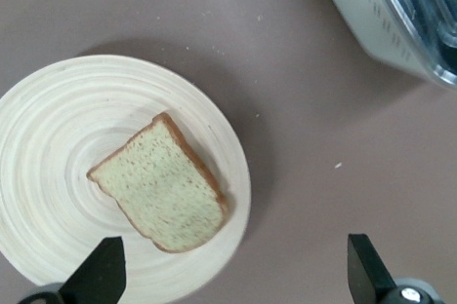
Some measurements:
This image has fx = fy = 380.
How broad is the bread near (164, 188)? I'd estimate 13.9 cm.
